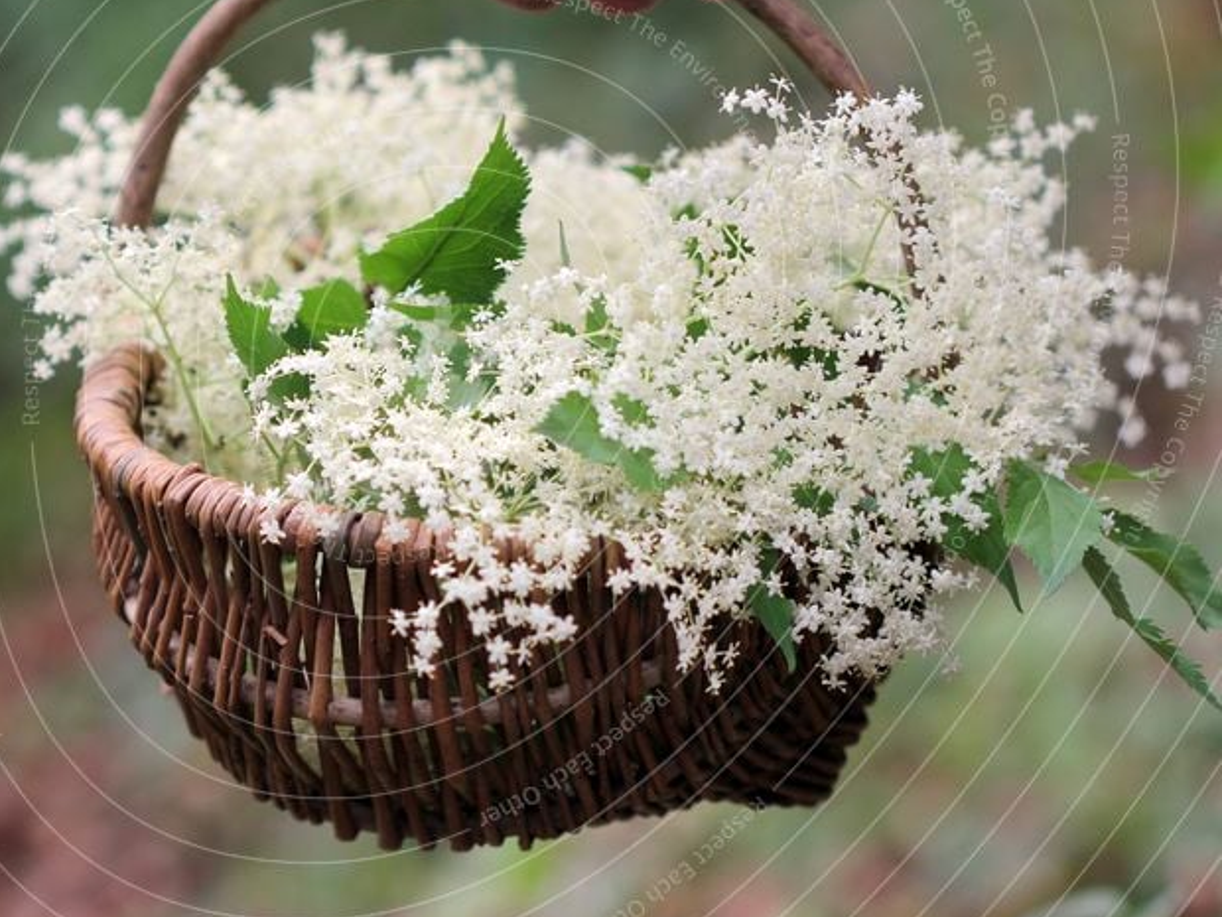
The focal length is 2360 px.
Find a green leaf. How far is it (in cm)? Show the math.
Pixel: (462, 235)
Opposite edges: (391, 290), (527, 174)
Span in the image = √((527 − 391)² + (290 − 174)²) = 179 px
Actual span ≈ 4.6 cm
Depth = focal length × actual span / span in the image = 2360 × 4.6 / 179 = 60.6 cm
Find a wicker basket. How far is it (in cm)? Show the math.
Pixel: (338, 598)
Opposite edges: (125, 188), (629, 811)
Span in the image = √((629 − 125)² + (811 − 188)²) = 801 px
Actual span ≈ 20.2 cm
Depth = focal length × actual span / span in the image = 2360 × 20.2 / 801 = 59.5 cm
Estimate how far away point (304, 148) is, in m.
0.74
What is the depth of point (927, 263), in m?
0.58
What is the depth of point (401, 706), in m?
0.58
